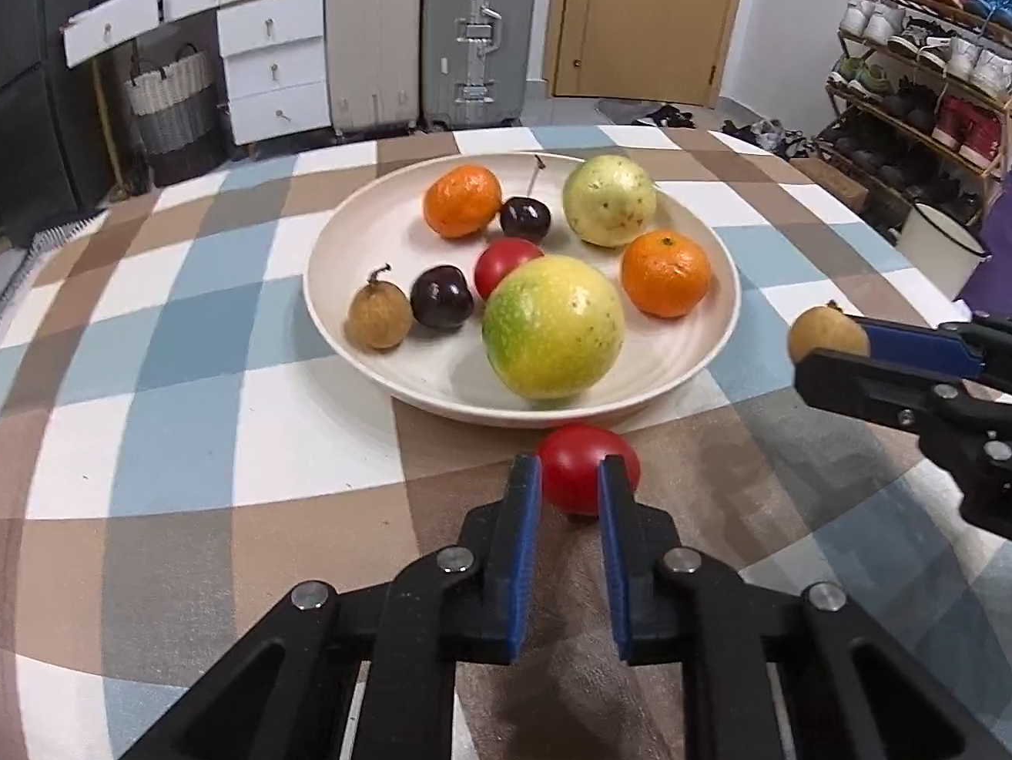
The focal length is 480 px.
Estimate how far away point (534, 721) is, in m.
0.12
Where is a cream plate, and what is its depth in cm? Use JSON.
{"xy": [437, 371], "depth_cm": 21.4}
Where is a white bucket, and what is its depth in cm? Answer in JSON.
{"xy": [934, 243], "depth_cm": 104.7}
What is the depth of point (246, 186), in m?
0.33
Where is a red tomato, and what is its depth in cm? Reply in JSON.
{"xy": [506, 253], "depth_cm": 23.2}
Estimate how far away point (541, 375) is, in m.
0.18
